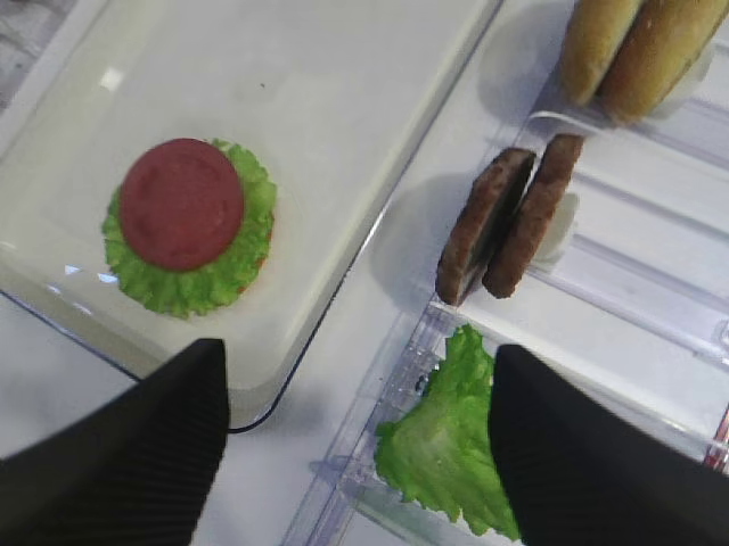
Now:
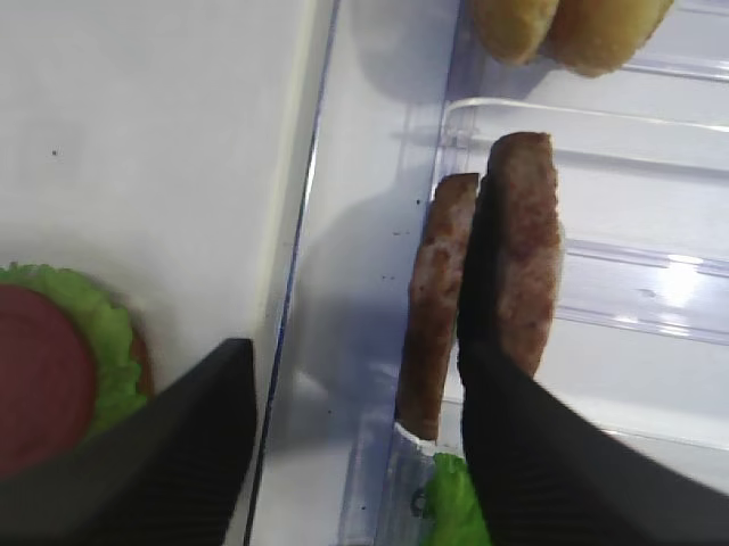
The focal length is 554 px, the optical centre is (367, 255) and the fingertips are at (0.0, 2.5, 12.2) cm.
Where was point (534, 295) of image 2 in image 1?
[546, 202]
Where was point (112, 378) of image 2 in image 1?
[250, 227]
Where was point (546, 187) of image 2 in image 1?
[572, 154]
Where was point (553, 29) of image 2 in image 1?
[605, 80]
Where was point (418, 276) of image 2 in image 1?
[482, 175]
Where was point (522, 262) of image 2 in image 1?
[545, 183]
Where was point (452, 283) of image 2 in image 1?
[500, 183]
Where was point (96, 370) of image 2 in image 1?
[242, 219]
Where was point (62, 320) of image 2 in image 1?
[236, 179]
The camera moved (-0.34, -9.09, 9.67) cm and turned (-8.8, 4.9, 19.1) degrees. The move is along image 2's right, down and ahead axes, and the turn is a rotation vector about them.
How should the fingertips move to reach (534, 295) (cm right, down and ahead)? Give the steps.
Same point in image 1: (546, 202)
Lens distortion: small
Without the rotation = (546, 202) rotated by (8.8, -4.9, -19.1) degrees = (459, 69)
Parallax in y = 69 − 295 = -226 px
Pixels from centre = 69 − 255 = -186 px
Depth = (focal length × move down − pixels from centre × move ahead) ÷ parallax = (554 × (-9.09) − (-186) × 9.67) ÷ (-226) = (-5035.86 − (-1798.62)) ÷ (-226) = -3237.24 ÷ (-226) = 14.3 cm
Right of the camera = (x − centre x) × depth ÷ focal length = (534 − 367) × 14.3 ÷ 554 = 4.3 cm
Down from the camera = (y − centre y) × depth ÷ focal length = (295 − 255) × 14.3 ÷ 554 = 1.0 cm
From the fingertips = (right, down, depth) − fingertips = (4.3, 1.0, 14.3) − (0.0, 2.5, 12.2) = (4.3, -1.5, 2.1) cm
If I closed now, would that point be between the fingertips? no
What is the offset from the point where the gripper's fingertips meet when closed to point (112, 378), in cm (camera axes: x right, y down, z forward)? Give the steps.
Same point in image 1: (250, 227)
Lens distortion: small
Without the rotation = (250, 227) rotated by (8.8, -4.9, -19.1) degrees = (181, 190)
Parallax in y = 190 − 378 = -188 px
Pixels from centre = 190 − 255 = -65 px
Depth = (focal length × move down − pixels from centre × move ahead) ÷ parallax = (554 × (-9.09) − (-65) × 9.67) ÷ (-188) = (-5035.86 − (-628.55)) ÷ (-188) = -4407.31 ÷ (-188) = 23.4 cm
Right of the camera ≈ -10.7 cm
Down from the camera ≈ 5.1 cm
From the fingertips = (right, down, depth) − fingertips = (-10.7, 5.1, 23.4) − (0.0, 2.5, 12.2) = (-10.7, 2.6, 11.2) cm
If I closed now, would that point be between the fingertips? no
